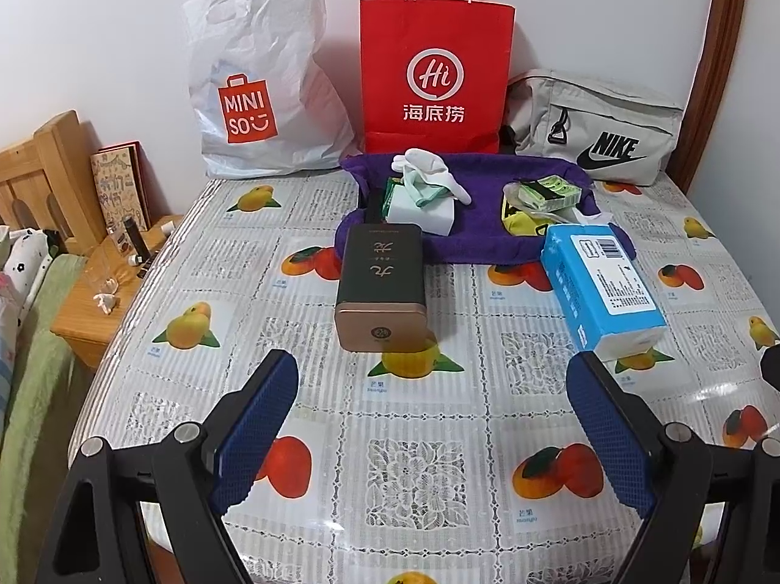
Q: Which side of the white tissue block at pixel (424, 211) would I tap, left or right as seen in the image, to move it farther from the small green packet at pixel (549, 194)?
A: right
Q: If a grasp were aimed at the exact centre of this view, on which side of the gripper would the small green packet at pixel (549, 194) be, left or right?
A: right
Q: Splitting the image down the middle and listing items per half, on which half's list, left or right, does the white plastic bag at pixel (265, 86) not appear?
A: right
